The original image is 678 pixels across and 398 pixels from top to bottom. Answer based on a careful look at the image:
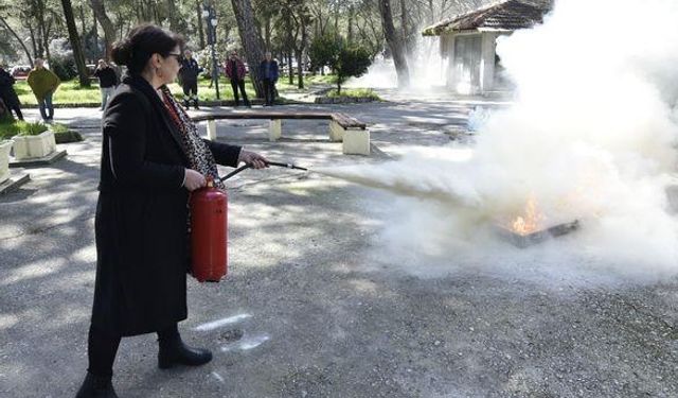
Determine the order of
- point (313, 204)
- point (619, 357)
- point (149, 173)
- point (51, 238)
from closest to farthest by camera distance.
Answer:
point (149, 173) → point (619, 357) → point (51, 238) → point (313, 204)

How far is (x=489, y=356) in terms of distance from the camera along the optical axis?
3.23 m

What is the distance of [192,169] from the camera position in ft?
8.69

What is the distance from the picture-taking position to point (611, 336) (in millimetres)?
3424

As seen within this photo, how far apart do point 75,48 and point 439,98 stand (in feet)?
56.9

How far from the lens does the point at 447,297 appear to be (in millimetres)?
3982

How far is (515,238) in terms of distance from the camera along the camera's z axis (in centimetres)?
493

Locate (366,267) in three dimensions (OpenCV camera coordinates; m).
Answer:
(0.23, 0.60, 4.54)

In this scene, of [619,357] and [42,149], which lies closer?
[619,357]

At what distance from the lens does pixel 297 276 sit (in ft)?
14.4

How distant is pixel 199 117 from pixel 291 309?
290 inches

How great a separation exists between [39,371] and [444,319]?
8.39 feet

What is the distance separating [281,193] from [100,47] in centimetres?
6187

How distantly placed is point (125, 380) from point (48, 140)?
24.5 feet

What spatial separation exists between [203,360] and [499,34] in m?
22.0

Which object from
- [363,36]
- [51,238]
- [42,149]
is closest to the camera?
[51,238]

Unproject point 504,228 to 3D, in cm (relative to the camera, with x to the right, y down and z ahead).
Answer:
(160, 29, 507)

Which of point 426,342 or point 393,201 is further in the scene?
point 393,201

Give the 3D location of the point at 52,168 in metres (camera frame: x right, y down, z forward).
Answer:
(-4.68, -0.50, 8.58)

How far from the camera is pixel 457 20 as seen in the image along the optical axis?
84.0 ft

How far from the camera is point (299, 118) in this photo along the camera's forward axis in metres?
10.7

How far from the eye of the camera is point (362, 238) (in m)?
5.27

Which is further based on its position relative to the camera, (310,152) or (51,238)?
(310,152)
